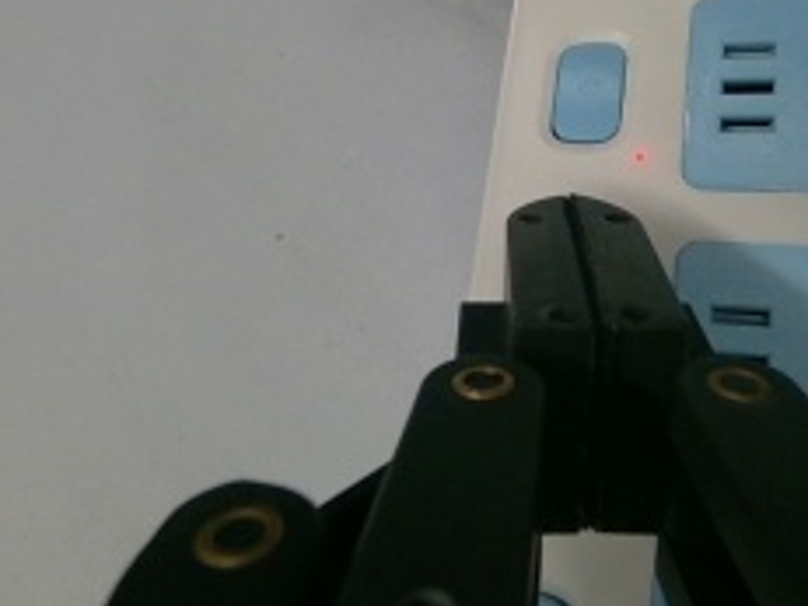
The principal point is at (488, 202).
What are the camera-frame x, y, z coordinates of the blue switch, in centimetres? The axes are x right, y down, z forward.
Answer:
(1.7, -2.2, 12.6)
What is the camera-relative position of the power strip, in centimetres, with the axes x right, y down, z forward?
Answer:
(3.8, -1.8, 11.7)
